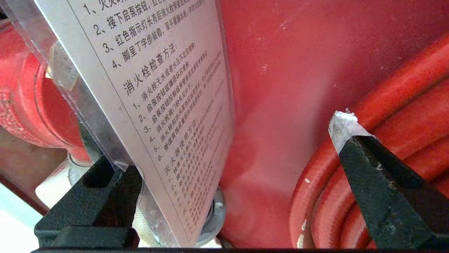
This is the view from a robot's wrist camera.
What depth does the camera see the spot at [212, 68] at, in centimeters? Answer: 17.2 centimeters.
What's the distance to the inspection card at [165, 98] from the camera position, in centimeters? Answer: 11.9 centimeters.
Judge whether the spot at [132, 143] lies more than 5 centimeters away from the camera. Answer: Yes.
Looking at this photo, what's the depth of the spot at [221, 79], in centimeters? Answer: 19.0 centimeters.
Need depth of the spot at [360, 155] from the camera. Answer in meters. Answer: 0.091 meters.
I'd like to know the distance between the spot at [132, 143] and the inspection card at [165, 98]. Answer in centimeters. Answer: 3.1 centimeters.
